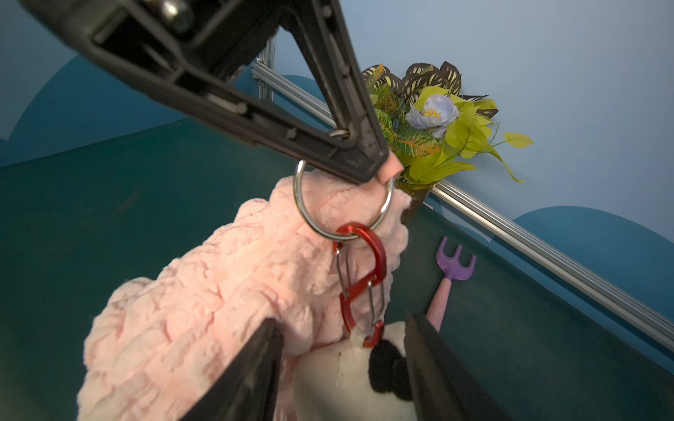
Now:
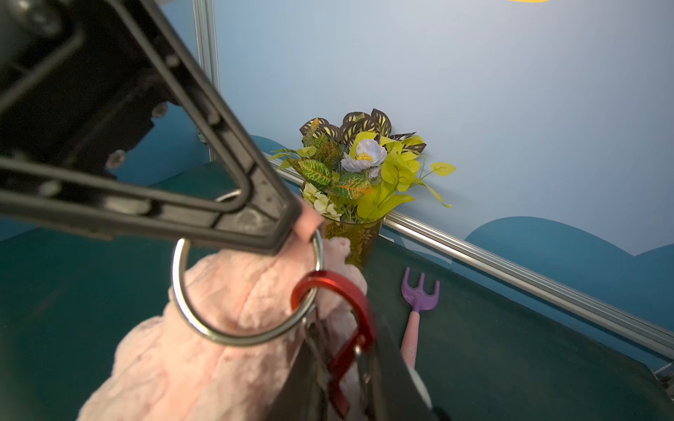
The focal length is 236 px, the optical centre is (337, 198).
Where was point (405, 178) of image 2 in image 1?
[475, 143]
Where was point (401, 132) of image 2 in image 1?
[469, 93]
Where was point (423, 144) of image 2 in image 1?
[495, 110]
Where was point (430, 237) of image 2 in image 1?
[476, 211]
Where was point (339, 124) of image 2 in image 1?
[401, 75]
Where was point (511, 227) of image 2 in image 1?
[571, 216]
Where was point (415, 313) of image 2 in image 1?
[447, 280]
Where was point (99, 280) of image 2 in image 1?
[166, 194]
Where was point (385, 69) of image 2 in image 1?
[468, 14]
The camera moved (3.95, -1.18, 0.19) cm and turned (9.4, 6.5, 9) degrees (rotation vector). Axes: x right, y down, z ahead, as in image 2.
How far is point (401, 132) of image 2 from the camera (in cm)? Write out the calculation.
Match in image 1: (469, 93)
Lens distortion: small, but non-square pixels can throw off triangulation
Depth by eye ≈ 51.8 cm
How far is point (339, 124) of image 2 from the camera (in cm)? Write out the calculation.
Match in image 1: (401, 75)
Lens distortion: small, but non-square pixels can throw off triangulation
Depth by eye ≈ 57.4 cm
